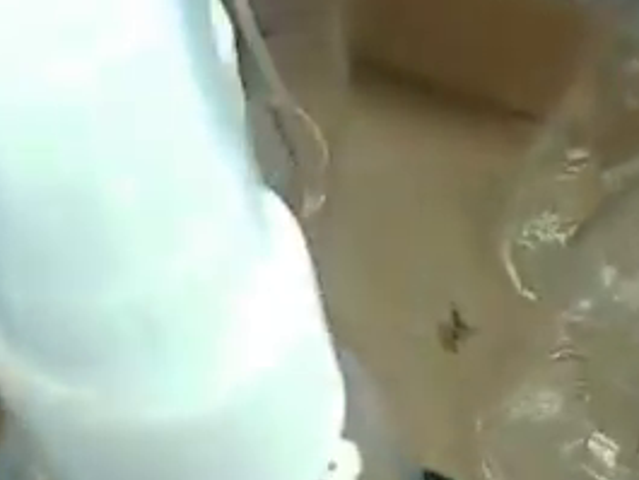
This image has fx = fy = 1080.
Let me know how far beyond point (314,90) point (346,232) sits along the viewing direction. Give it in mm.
48 mm
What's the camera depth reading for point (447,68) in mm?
251 mm
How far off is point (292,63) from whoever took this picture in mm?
184 mm
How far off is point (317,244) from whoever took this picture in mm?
242 mm
